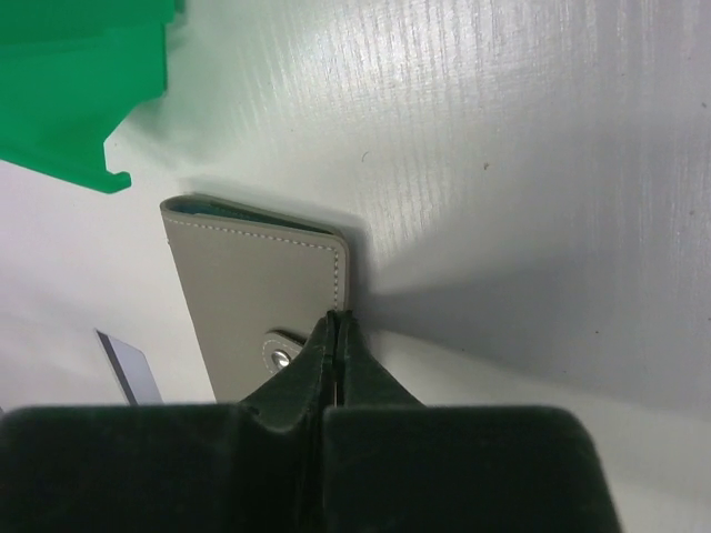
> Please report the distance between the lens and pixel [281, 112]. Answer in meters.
Approx. 0.131 m.
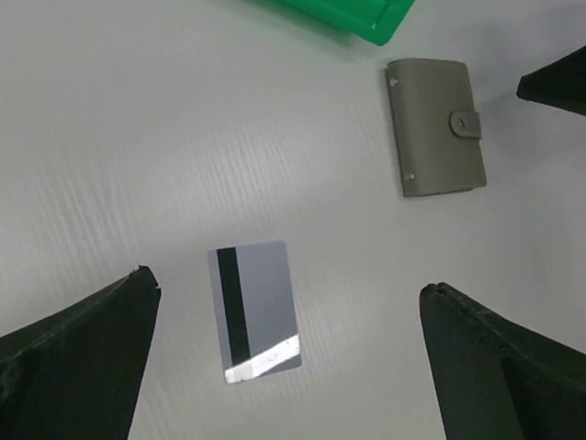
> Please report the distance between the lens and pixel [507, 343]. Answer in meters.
Approx. 0.093 m.
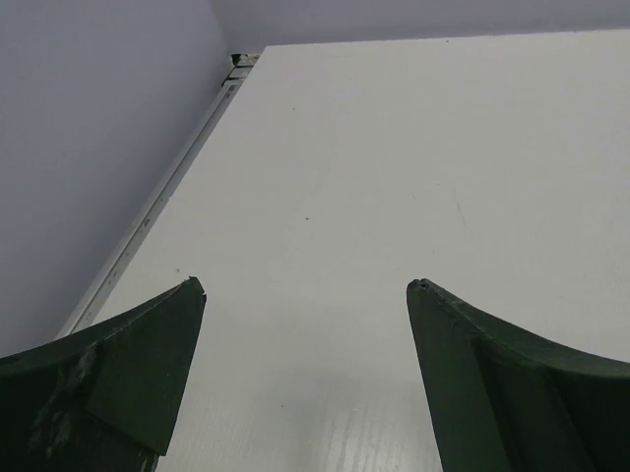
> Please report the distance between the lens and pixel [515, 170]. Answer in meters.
Approx. 0.314 m.
